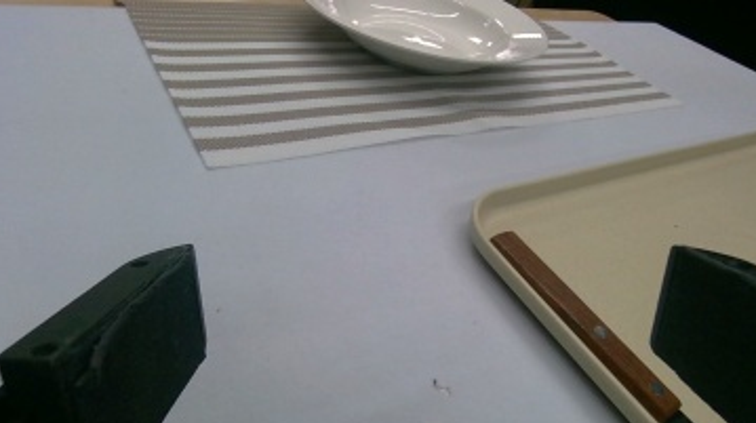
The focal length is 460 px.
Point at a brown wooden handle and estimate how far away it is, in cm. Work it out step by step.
Location: (613, 352)
Edge pixels: (502, 234), (671, 414)
Span in the image = √((671 - 502)² + (414 - 234)²) = 247 px
True span ≈ 9.5 cm
Depth = focal length × true span / span in the image = 460 × 9.5 / 247 = 17.7 cm
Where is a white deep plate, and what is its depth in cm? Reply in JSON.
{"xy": [436, 36], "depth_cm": 41.0}
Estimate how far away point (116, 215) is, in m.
0.20
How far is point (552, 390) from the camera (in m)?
0.17
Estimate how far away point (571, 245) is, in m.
0.24
